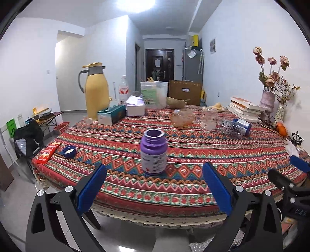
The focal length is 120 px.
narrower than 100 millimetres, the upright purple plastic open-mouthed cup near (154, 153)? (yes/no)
yes
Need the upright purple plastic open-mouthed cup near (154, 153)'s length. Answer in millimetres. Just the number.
108
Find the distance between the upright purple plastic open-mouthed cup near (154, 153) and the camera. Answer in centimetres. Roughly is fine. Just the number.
24
